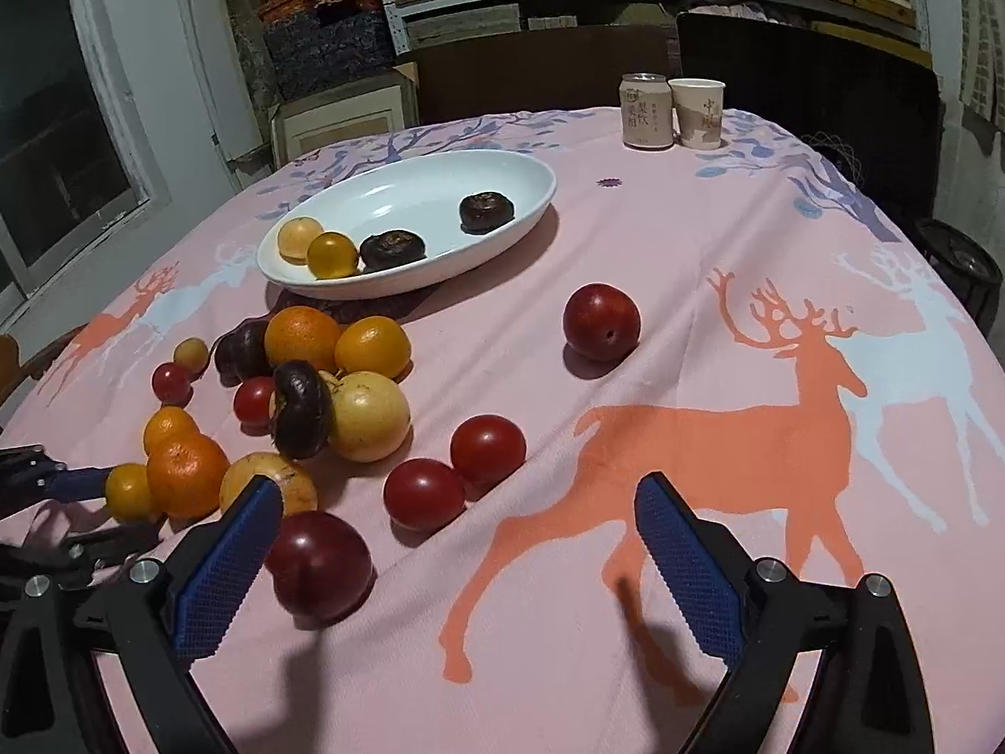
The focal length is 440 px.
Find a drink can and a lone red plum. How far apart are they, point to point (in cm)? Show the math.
Drink can: pixel (646, 111), depth: about 42.6 cm
Lone red plum: pixel (602, 321), depth: about 19.9 cm
Gap across the image: about 30.7 cm
Depth gap = 42.6 - 19.9 = 22.7 cm
Straight-line distance = sqrt(gap across the image^2 + depth gap^2) = sqrt(30.7^2 + 22.7^2) = 38.2 cm
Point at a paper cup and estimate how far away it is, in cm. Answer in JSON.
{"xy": [697, 113], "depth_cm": 41.1}
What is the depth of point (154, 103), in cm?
106.4
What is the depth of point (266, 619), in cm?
14.1
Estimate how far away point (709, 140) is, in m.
0.430
